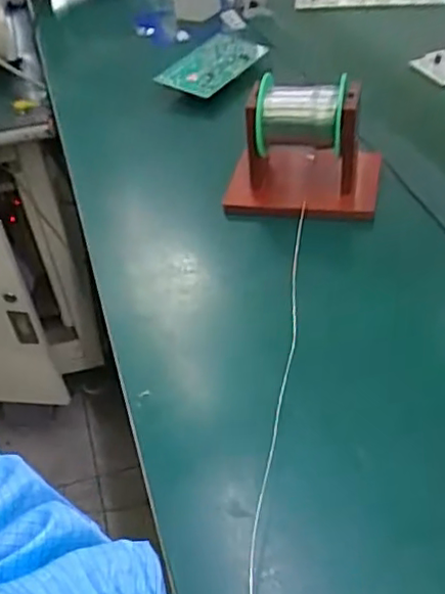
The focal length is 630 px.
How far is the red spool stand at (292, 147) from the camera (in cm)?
57.1
